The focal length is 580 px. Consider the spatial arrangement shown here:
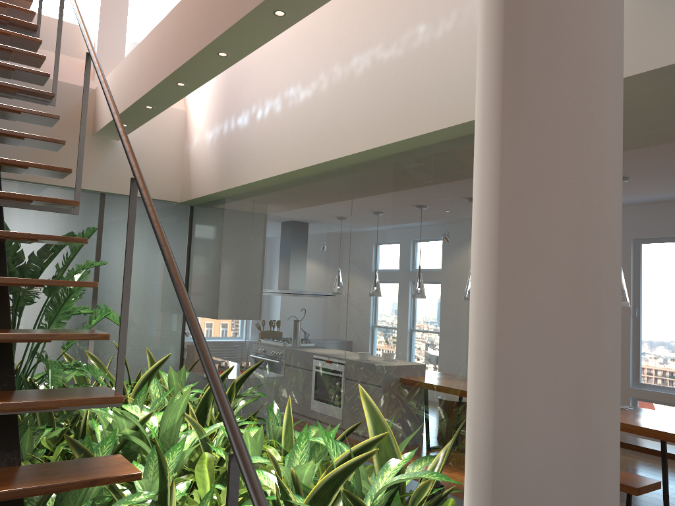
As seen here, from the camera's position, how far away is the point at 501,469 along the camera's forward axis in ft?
3.97

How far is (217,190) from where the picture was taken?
4480 millimetres

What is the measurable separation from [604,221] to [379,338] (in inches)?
75.6

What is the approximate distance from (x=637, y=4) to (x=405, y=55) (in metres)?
1.14

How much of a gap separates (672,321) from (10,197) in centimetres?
641

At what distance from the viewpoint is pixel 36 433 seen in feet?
9.82

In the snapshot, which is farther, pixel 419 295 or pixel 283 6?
pixel 419 295

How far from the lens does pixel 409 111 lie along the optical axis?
2.77 m

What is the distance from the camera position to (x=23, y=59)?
3.47 metres

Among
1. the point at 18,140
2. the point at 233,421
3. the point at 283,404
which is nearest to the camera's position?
the point at 233,421

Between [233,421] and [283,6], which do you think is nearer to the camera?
[233,421]

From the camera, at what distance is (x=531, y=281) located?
1208 millimetres

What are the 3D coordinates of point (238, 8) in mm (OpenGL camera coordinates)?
(-442, 1089, -2606)

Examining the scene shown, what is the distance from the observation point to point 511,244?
124cm

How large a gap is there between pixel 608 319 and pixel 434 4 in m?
1.96

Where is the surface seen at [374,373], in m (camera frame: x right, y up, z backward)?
(0.19, -0.63, -3.04)

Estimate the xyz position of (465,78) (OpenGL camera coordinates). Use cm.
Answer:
(55, 75, -250)

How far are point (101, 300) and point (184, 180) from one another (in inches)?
47.9

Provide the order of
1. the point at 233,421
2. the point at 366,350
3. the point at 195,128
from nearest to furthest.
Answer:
the point at 233,421, the point at 366,350, the point at 195,128

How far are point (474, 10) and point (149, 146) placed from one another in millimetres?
3313

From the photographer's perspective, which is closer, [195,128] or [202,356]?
[202,356]

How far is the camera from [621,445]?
5000 millimetres

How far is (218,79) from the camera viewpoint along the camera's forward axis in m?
4.65
